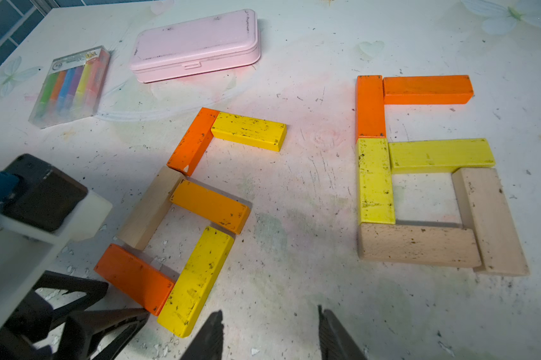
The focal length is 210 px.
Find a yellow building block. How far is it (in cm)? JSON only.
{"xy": [178, 315], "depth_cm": 19.1}
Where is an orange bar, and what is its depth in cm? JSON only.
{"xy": [449, 89], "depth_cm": 24.0}
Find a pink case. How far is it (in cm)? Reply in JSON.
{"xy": [216, 42], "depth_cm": 30.9}
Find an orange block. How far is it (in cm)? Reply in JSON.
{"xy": [130, 274], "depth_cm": 21.4}
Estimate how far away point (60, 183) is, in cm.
11.6
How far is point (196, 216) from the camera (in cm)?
24.3
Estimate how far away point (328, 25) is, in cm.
33.6
